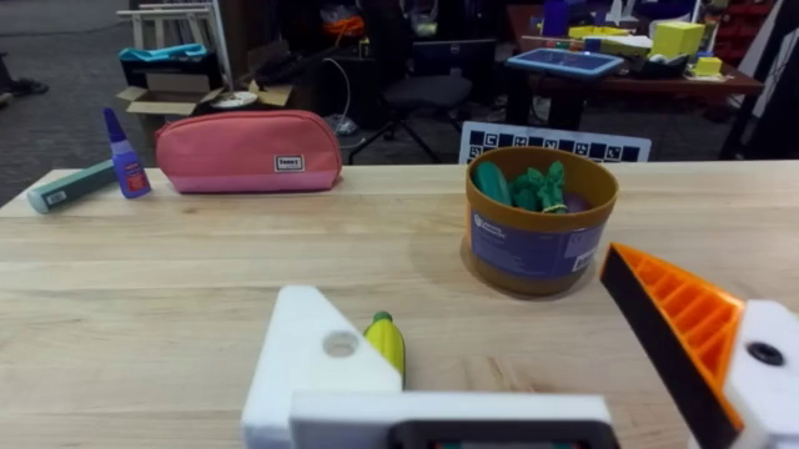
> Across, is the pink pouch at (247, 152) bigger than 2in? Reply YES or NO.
YES
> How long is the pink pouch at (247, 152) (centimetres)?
24.2
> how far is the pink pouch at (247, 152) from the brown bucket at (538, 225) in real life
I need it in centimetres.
39.9
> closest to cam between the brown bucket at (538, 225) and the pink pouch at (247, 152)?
brown bucket
